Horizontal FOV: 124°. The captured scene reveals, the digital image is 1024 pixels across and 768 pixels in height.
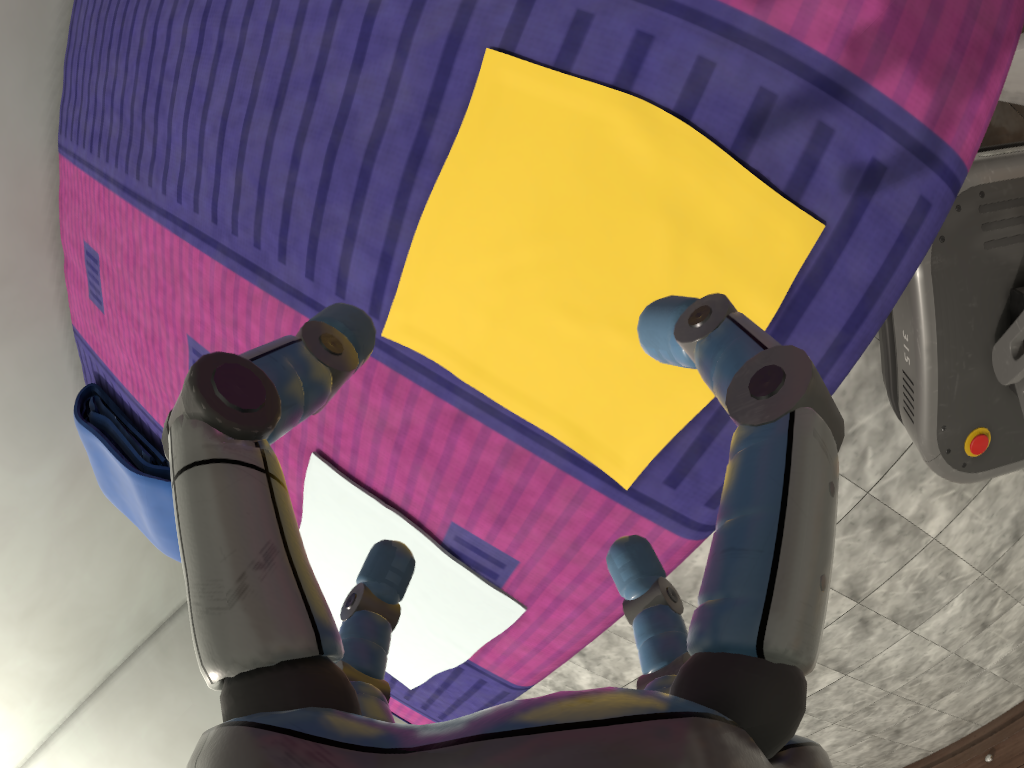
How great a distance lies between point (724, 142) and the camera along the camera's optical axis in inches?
9.21

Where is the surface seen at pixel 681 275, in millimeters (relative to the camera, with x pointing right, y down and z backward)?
(106, -68, -278)

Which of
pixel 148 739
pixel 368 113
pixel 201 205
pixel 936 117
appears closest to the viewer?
pixel 936 117

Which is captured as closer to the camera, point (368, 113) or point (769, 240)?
point (769, 240)

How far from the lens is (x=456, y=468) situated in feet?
1.414

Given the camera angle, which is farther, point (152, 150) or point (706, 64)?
point (152, 150)

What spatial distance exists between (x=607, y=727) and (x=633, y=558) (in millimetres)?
114

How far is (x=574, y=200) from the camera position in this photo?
0.283 m

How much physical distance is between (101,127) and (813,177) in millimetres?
868

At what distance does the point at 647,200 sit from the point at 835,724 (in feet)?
6.123

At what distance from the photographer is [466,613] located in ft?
1.745

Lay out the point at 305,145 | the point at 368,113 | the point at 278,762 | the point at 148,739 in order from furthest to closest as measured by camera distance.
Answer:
the point at 148,739 → the point at 305,145 → the point at 368,113 → the point at 278,762

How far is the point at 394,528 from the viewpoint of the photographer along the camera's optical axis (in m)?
0.505

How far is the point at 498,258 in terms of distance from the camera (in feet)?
1.049

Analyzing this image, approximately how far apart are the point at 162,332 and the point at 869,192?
803 mm

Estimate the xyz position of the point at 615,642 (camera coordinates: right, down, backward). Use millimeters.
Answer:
(304, 760, -1229)

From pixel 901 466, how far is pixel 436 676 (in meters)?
0.952

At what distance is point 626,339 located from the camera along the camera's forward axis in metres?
0.310

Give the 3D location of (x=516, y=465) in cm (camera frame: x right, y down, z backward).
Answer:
(0.4, 7.0, -40.0)

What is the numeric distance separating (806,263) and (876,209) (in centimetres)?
6.0

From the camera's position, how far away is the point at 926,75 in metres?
0.160

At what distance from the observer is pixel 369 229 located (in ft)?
1.153

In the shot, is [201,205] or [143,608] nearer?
[201,205]
